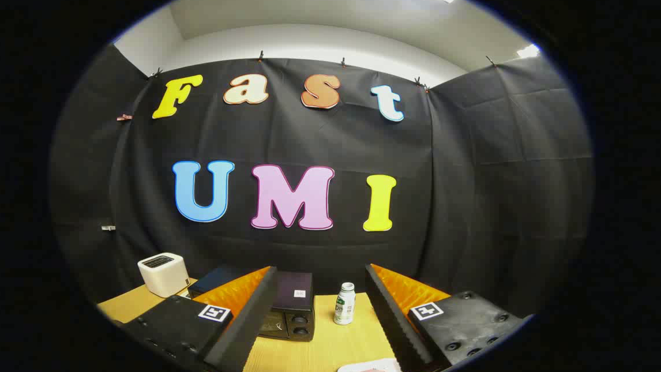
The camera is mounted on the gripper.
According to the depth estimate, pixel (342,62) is 37.2 inches from the camera.
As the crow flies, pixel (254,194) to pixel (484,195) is 43.9 inches.
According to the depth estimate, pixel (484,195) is 28.8 inches from the camera.
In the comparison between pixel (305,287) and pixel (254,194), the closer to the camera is pixel (305,287).
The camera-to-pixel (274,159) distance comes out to 31.4 inches.
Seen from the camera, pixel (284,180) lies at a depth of 31.2 inches.
